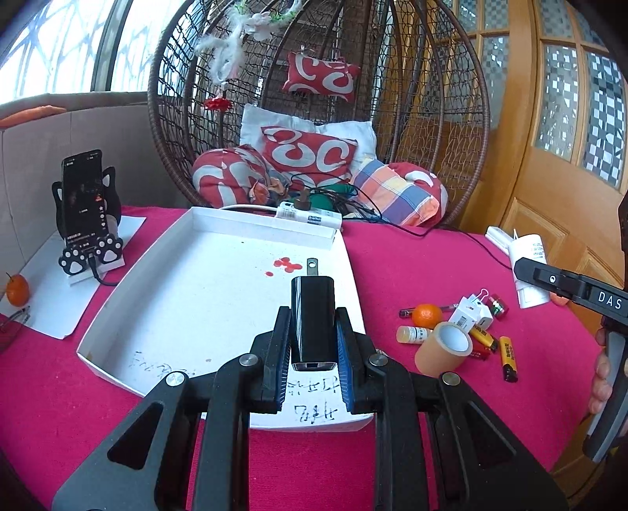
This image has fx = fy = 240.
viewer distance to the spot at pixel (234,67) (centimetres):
46.9
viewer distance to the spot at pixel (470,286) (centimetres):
38.7
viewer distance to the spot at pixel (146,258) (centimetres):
24.5
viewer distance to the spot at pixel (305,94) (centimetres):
91.3
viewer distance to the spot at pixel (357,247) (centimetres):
43.6
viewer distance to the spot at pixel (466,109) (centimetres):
59.4
